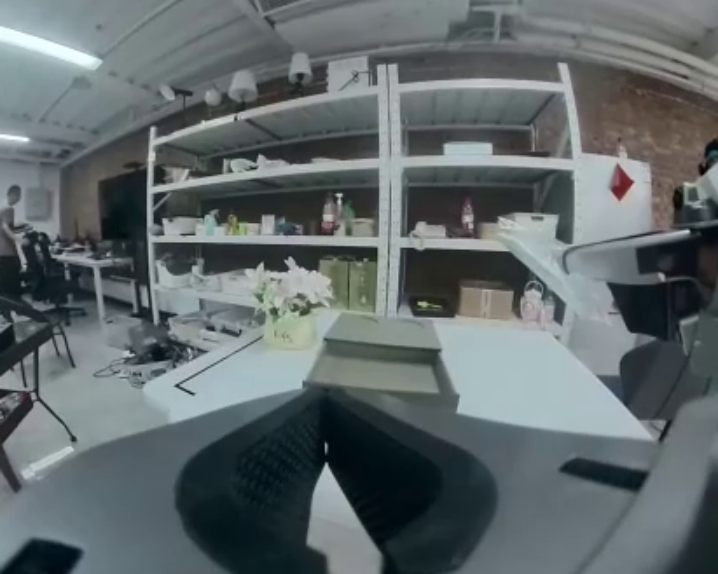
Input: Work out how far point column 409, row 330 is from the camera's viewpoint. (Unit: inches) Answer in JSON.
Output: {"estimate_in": 23.9}
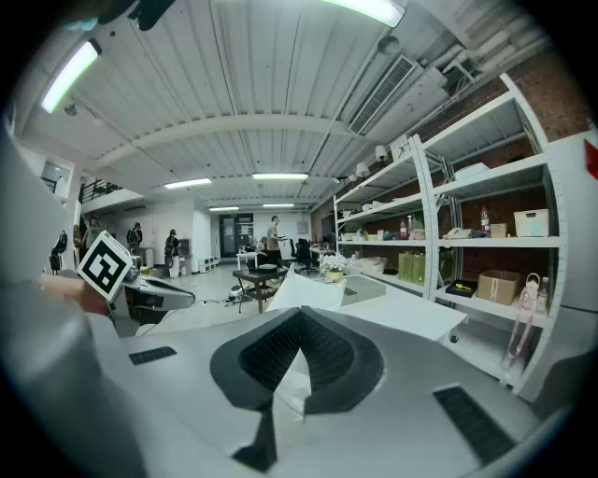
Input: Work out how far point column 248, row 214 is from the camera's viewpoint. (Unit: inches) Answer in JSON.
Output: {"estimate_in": 230.0}
